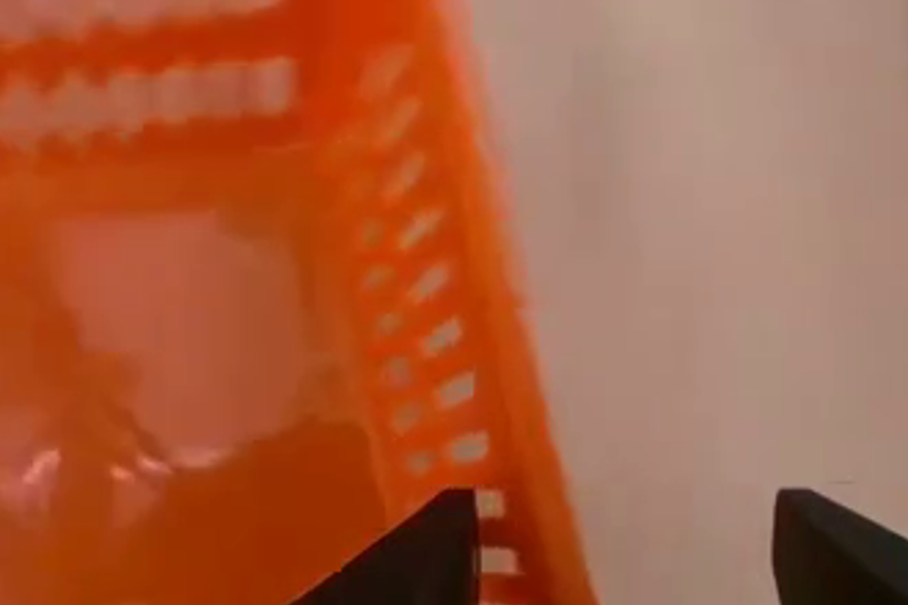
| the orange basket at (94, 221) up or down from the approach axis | up |
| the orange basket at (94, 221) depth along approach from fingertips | 4 cm |
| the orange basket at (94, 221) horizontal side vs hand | left |
